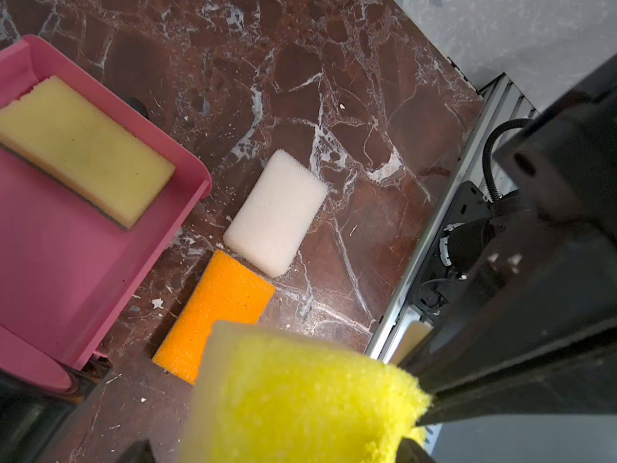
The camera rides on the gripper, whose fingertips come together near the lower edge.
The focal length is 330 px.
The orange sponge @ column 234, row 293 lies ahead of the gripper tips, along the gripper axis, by 21.3 cm.
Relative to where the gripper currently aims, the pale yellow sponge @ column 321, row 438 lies 1.3 cm right and 1.2 cm up.
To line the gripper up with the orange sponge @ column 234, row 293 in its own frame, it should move 3.7 cm left and 7.4 cm down.
